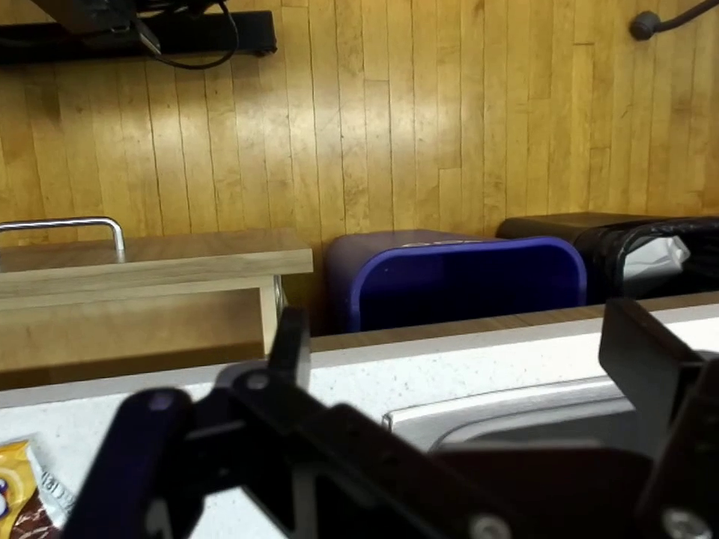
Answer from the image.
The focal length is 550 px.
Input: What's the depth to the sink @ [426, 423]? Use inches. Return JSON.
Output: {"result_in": 18.2}
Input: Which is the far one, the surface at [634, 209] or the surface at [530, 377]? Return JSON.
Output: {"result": "surface at [634, 209]"}
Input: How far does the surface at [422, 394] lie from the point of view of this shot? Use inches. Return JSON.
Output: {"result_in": 17.9}
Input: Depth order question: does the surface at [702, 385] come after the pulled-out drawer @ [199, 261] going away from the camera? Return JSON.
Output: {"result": false}
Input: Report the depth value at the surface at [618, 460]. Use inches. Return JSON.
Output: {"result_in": 3.7}
